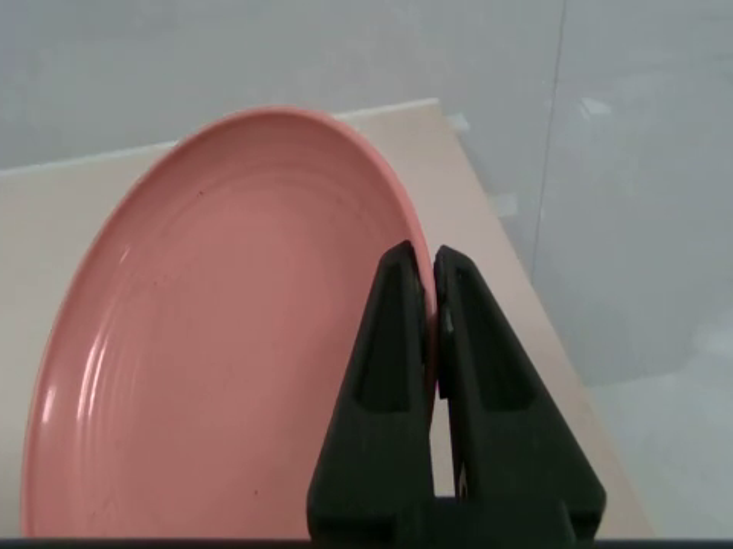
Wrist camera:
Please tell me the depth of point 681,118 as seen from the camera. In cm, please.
64.8

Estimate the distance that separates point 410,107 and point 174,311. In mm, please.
466

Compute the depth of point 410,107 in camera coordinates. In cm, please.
57.7

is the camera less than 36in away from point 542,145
Yes.

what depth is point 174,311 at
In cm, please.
17.6

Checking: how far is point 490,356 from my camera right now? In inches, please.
3.4

